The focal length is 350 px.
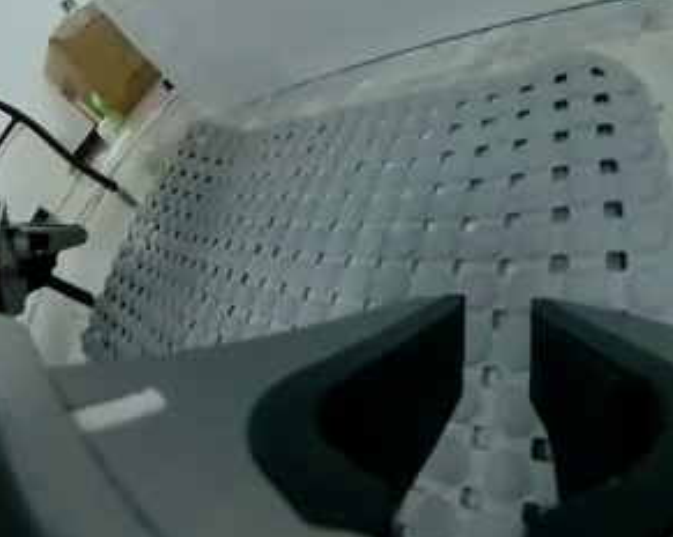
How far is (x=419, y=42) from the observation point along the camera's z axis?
315 millimetres

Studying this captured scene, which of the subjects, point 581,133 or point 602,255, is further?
point 581,133

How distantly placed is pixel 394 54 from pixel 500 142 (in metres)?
0.22

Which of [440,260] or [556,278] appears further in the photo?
[440,260]

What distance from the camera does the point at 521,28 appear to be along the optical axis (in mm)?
231

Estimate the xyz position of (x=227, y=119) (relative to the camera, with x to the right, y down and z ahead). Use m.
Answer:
(-0.201, -0.237, 0.603)

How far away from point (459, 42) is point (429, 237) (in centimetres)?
21.9

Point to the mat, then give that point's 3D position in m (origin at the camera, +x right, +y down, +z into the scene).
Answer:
(447, 184), at (0.071, -0.054, 0.222)

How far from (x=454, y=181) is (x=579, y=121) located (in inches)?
3.66

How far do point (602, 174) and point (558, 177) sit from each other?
0.03 m

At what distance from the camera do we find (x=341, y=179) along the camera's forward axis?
30.4cm

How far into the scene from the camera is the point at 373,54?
0.36 m

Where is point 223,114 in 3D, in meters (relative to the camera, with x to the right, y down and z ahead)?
(-0.222, -0.258, 0.637)

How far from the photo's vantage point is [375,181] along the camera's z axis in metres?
0.27

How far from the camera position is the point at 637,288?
11.9 cm

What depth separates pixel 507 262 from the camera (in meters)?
0.17

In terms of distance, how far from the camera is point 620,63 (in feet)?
0.49

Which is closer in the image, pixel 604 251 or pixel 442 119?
pixel 604 251
